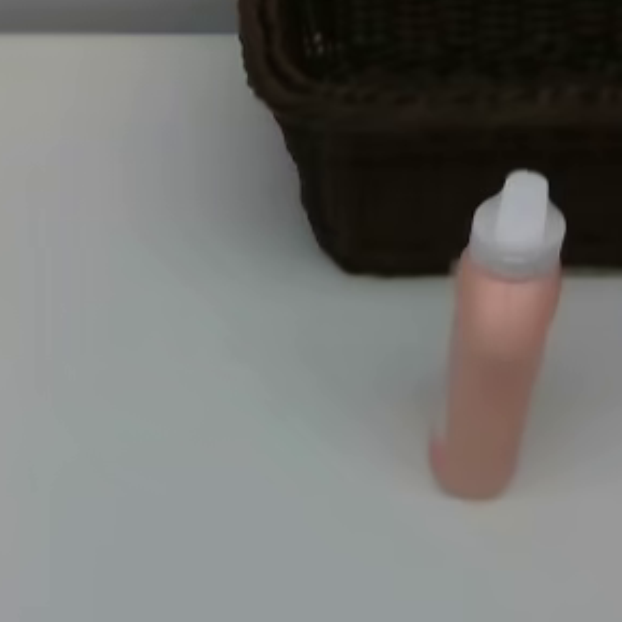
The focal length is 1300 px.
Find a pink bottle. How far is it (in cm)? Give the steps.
Location: (506, 267)
Opposite edges: (452, 329), (546, 342)
Apparent span = sqrt((546 - 452)**2 + (342 - 329)**2) = 95 px
Real span ~ 2.9 cm
Depth = focal length * real span / apparent span = 1300 * 2.9 / 95 = 39.7 cm
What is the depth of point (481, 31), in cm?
60.5
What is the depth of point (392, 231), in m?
0.51
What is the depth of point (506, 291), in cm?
39.0
